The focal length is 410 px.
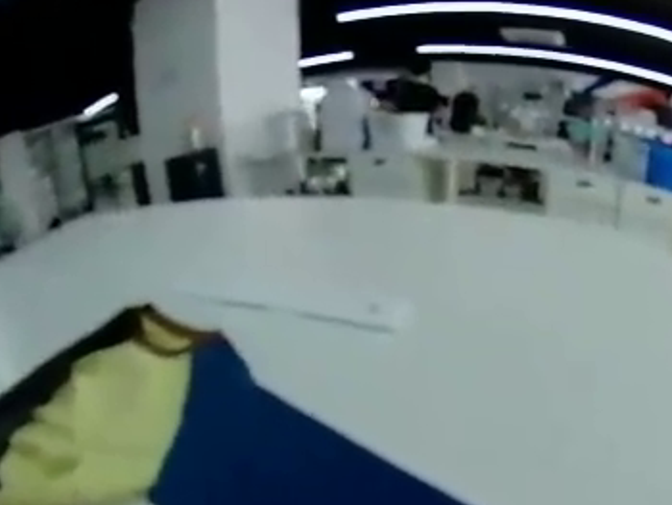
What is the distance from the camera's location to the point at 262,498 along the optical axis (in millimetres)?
231

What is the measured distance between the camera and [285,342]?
425 millimetres

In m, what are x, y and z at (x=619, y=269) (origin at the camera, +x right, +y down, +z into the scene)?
(0.474, 0.001, 0.564)

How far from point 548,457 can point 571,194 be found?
2.063 m

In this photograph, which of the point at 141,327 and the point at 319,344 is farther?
the point at 141,327

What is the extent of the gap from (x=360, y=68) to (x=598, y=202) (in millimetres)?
5129

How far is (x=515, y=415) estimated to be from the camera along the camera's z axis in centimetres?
28.1

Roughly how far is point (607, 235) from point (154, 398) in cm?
88.7

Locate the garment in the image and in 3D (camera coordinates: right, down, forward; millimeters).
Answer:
[66,421], at (-286, 147, 321)

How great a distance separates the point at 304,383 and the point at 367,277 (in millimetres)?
242

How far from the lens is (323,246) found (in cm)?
71.9

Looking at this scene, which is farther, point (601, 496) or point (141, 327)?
point (141, 327)

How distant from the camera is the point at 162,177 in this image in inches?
124.02

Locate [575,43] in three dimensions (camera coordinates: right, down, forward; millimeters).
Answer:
(3459, -3636, 4970)

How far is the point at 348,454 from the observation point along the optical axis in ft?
0.863

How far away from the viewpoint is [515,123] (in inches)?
206.94

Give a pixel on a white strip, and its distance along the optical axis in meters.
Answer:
(306, 310), 0.490 meters

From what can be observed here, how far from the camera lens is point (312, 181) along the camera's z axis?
3.578 meters

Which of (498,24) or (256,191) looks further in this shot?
(498,24)
